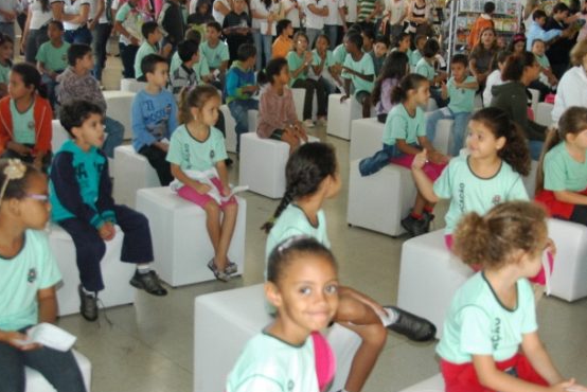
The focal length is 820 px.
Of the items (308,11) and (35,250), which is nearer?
(35,250)

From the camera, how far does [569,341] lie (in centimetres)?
445

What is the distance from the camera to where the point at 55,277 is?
302 centimetres

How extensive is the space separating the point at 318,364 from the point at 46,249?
1.23 meters

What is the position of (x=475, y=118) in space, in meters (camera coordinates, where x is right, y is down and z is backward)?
(0.92, -0.40, -4.19)

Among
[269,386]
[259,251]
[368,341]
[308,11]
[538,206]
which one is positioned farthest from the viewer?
[308,11]

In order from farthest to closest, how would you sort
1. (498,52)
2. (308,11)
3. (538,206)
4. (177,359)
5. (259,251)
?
(308,11) > (498,52) > (259,251) > (177,359) > (538,206)

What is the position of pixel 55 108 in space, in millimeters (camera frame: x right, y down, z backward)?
(-2453, -900, -8526)

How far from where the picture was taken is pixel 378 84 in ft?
25.7

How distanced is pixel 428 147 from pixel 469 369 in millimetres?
3469

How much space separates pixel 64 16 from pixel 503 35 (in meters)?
6.76

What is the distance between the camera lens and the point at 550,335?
4.52 meters

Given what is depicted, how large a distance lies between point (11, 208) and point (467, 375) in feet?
5.44

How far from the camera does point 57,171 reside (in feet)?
14.5

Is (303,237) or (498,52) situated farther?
(498,52)

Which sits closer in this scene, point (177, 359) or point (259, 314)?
point (259, 314)

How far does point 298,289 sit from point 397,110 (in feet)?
13.0

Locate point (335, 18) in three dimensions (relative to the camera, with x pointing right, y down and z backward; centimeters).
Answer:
(74, -315, -1466)

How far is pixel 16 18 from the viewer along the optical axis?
11.8 metres

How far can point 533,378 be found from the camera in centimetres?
277

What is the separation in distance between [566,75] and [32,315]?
561 centimetres

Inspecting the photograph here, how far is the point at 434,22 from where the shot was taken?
55.7 feet

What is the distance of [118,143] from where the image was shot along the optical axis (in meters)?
7.21
